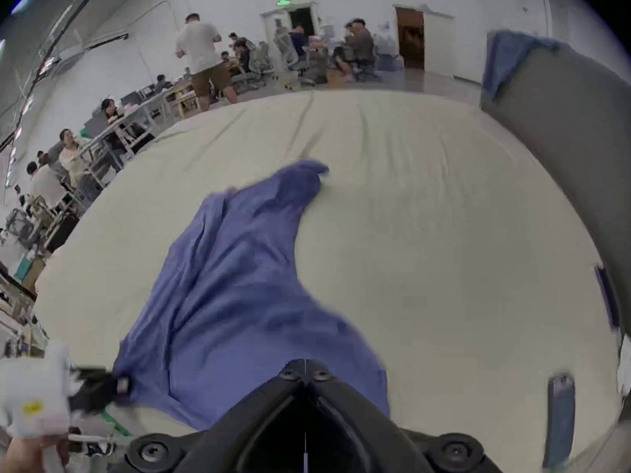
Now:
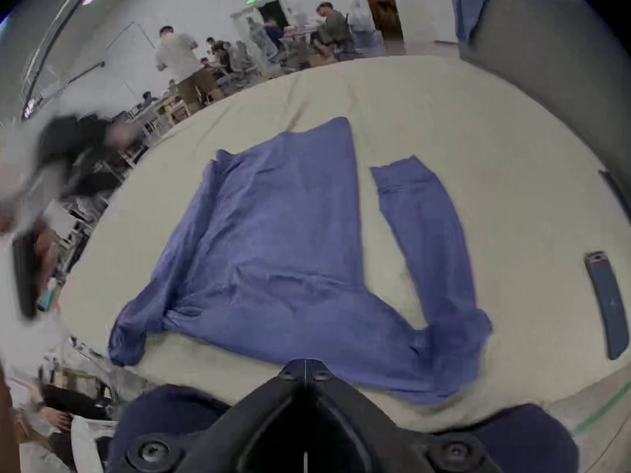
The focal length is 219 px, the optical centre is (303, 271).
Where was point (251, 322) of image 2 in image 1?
[230, 397]
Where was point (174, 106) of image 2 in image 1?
[185, 94]
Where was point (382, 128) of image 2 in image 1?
[393, 189]
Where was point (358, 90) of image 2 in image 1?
[375, 128]
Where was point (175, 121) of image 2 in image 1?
[183, 109]
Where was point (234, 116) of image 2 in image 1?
[241, 129]
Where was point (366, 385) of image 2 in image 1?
hidden
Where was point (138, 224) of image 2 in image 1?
[125, 236]
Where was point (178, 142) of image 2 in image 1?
[180, 143]
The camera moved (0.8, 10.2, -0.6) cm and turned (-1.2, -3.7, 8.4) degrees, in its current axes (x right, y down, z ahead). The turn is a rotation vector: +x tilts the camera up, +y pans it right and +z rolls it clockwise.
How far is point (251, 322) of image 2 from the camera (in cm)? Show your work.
Match in image 1: (230, 397)
Lens distortion: too large to triangulate
Depth ≈ 24.8 cm
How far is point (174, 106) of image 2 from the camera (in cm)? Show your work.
Match in image 1: (185, 94)
Lens distortion: too large to triangulate
Depth ≈ 349.5 cm
